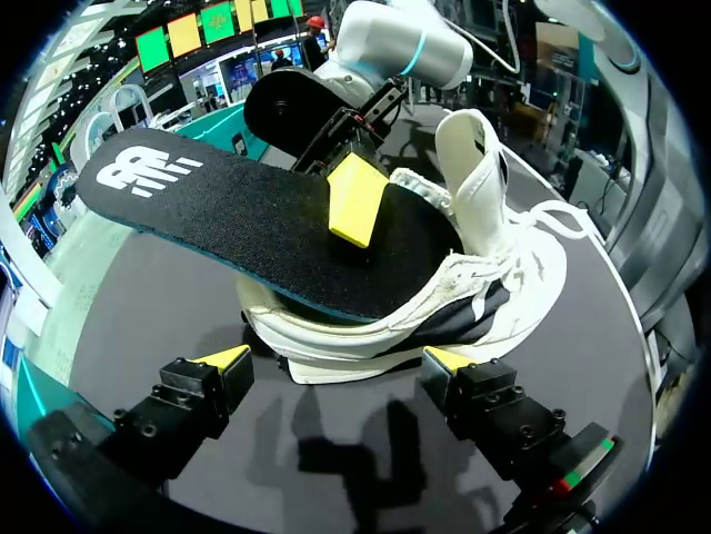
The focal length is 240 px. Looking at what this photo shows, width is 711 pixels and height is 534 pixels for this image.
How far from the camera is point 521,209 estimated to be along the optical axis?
288 millimetres

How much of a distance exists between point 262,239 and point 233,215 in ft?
0.048

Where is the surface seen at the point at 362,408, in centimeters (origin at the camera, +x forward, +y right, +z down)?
(15.9, 1.1, 11.1)

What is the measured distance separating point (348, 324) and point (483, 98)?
3.138 metres

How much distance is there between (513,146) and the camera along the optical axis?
6.779 feet

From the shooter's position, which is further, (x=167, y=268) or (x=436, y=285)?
(x=167, y=268)

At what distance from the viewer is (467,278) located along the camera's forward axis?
11.3cm

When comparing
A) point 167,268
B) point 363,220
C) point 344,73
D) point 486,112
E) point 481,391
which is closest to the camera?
point 481,391

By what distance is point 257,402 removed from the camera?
16.8cm

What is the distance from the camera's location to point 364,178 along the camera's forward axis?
111mm

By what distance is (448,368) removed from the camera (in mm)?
83

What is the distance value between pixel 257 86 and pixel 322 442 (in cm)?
27.4

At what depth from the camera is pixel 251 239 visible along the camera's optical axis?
3.16 inches

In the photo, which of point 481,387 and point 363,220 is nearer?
point 481,387

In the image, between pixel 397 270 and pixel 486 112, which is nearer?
pixel 397 270

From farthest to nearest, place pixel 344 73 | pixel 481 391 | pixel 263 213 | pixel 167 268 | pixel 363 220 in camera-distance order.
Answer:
1. pixel 167 268
2. pixel 344 73
3. pixel 363 220
4. pixel 263 213
5. pixel 481 391

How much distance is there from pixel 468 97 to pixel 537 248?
2768 mm

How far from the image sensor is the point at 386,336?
117 millimetres

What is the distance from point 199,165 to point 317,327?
0.311 ft

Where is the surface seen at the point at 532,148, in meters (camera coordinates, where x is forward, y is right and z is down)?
(2.076, 2.426, -1.547)

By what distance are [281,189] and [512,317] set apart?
0.178 meters

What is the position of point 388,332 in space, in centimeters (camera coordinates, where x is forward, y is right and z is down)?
(11.6, 2.1, 3.3)

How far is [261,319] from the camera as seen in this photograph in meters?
0.119
